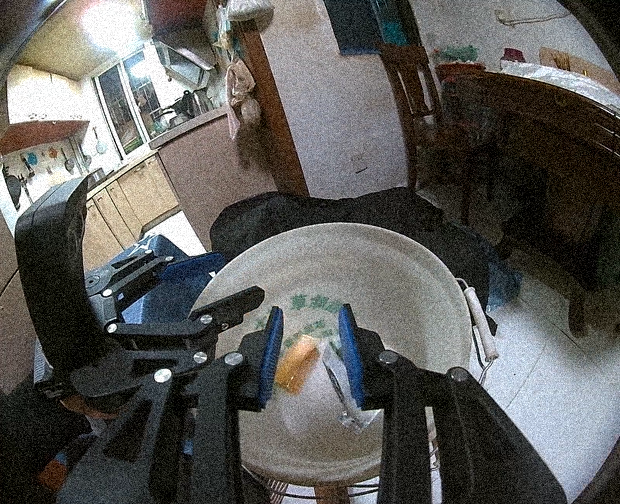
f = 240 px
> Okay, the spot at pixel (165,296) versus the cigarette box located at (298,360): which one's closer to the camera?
cigarette box located at (298,360)
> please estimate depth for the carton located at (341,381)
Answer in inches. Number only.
12
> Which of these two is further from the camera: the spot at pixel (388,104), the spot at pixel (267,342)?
spot at pixel (388,104)
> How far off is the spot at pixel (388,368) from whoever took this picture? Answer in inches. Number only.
3
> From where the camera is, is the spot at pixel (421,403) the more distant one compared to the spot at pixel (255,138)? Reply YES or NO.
NO
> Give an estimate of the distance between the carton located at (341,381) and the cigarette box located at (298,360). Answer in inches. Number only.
3
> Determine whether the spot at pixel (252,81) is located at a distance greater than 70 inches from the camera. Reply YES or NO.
NO
